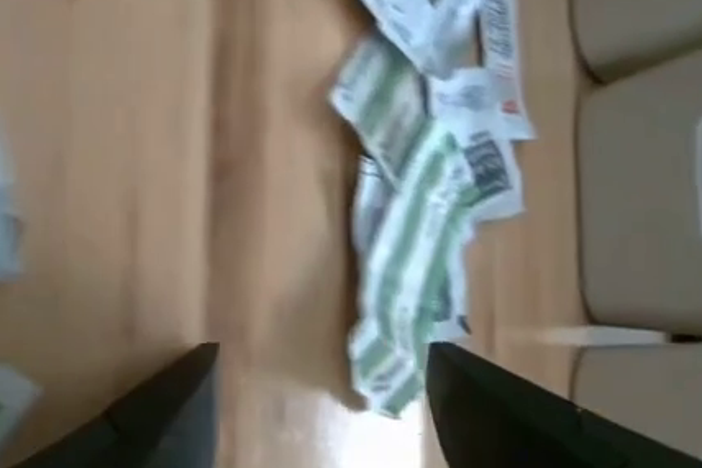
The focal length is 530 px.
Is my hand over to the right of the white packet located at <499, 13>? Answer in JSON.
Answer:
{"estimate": false}
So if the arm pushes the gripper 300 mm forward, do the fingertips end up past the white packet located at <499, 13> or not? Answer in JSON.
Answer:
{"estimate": true}
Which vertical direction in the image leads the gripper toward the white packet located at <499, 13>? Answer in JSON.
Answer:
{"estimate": "up"}
